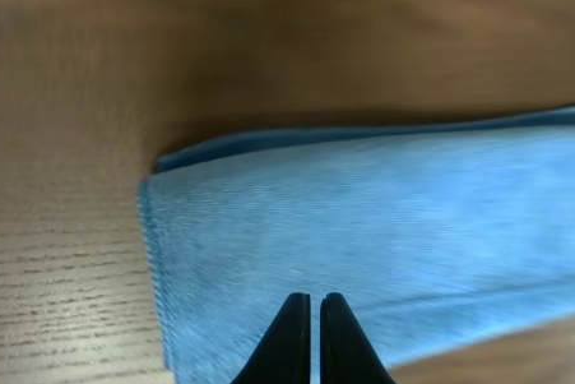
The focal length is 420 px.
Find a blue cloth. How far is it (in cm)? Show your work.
Location: (486, 226)
Edges: (423, 126), (460, 346)
Size in pixels = √((460 − 423)² + (346 − 126)²) = 223 px
Physical size ≈ 11.4 cm
Depth = focal length × physical size / size in pixels = 420 × 11.4 / 223 = 21.5 cm
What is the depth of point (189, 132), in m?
0.168
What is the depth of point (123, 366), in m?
0.167
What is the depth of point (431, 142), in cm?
19.1
